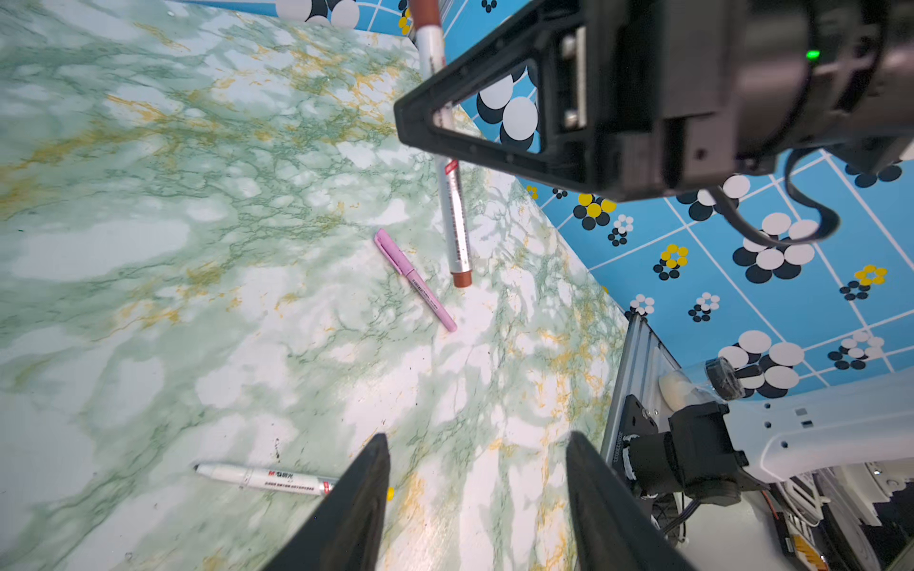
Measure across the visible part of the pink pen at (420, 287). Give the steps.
Physical size ≈ 13.3 cm
Edges: (377, 233), (454, 330)
Size in the image = sqrt((454 - 377)^2 + (330 - 233)^2) = 124 px
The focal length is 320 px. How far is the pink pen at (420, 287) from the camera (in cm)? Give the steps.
Depth = focal length * physical size / size in the image = 320 * 13.3 / 124 = 34.3 cm
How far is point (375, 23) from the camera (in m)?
0.588
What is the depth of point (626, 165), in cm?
9.3
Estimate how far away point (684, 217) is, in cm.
57.7
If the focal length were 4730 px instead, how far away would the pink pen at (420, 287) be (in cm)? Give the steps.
Depth = focal length * physical size / size in the image = 4730 * 13.3 / 124 = 507.3 cm
